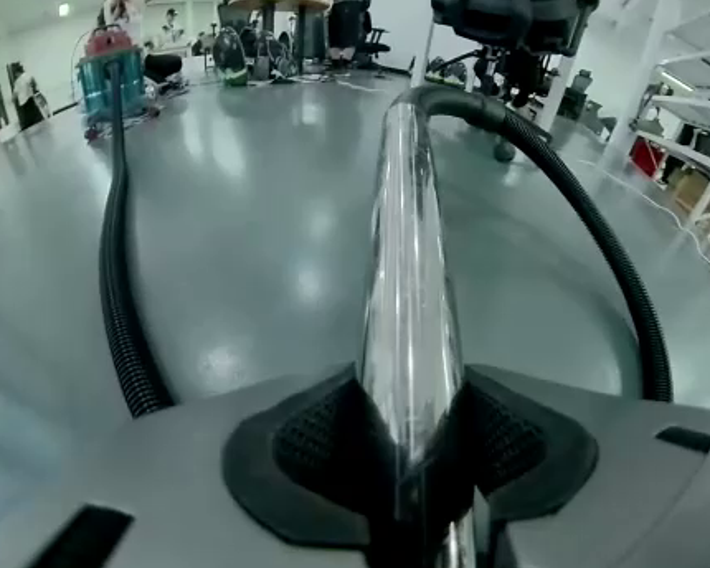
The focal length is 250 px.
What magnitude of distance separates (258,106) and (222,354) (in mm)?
1155

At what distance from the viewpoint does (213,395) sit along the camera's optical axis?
21.1 cm

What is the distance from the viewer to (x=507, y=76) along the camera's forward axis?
4.912 feet

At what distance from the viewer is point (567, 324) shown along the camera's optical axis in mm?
255

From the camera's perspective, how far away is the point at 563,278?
31.0cm

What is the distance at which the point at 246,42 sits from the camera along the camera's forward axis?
1260 mm

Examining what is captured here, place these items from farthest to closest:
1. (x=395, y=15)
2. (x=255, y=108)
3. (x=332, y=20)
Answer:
(x=395, y=15) > (x=332, y=20) > (x=255, y=108)

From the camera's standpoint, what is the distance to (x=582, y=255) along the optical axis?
0.35 meters

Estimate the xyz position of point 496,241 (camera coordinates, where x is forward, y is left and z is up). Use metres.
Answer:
(0.363, -0.230, 0.065)

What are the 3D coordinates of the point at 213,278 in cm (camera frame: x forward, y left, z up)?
(29.9, 17.4, 0.3)

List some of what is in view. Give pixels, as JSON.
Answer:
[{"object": "black ribbed vacuum hose", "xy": [601, 240]}, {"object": "table", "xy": [279, 2]}, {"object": "shiny metal wand", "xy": [408, 255]}, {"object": "teal vacuum cleaner", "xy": [108, 83]}]

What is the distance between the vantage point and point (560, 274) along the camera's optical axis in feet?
1.03

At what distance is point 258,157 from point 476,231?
51.1 cm

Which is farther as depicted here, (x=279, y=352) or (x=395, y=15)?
(x=395, y=15)

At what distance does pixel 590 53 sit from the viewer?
6.510 ft

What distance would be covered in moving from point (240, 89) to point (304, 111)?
0.91 meters

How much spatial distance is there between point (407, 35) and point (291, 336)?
4754 millimetres
